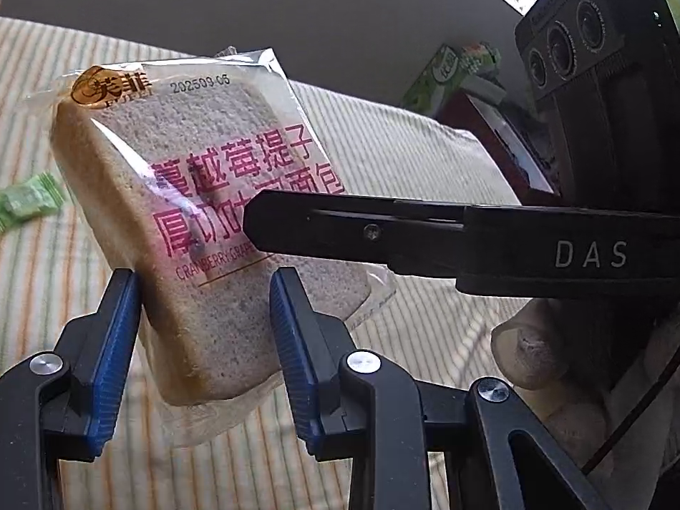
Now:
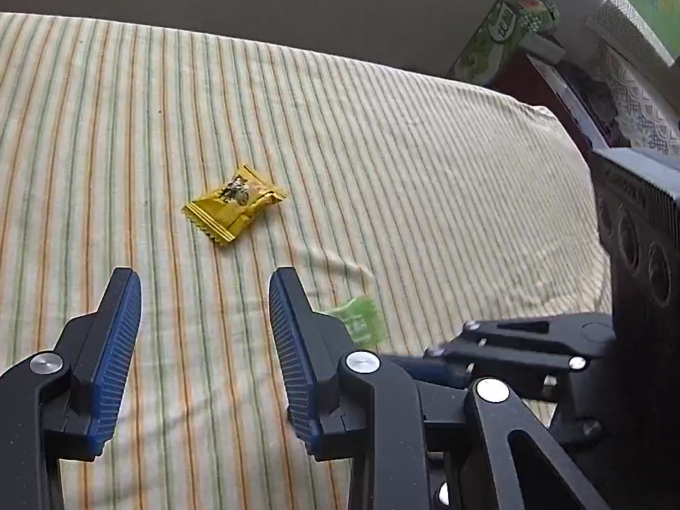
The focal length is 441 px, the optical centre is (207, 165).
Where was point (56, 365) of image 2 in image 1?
on the gripper
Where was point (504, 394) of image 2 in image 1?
on the gripper
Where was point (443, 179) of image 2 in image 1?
[358, 174]
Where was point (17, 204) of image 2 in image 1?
[27, 151]
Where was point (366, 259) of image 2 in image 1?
hidden
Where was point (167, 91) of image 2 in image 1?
hidden
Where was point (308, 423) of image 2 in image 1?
on the gripper
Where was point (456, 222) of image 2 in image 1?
hidden
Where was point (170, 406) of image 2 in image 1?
hidden
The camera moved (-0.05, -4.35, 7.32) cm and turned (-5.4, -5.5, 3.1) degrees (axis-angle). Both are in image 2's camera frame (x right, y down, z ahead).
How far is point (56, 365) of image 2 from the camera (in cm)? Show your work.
Same point in image 1: it moves with the camera, so can't triangulate
Depth by eye: about 7.5 cm
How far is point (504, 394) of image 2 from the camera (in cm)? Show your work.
Same point in image 1: it moves with the camera, so can't triangulate
Depth by eye: about 6.0 cm
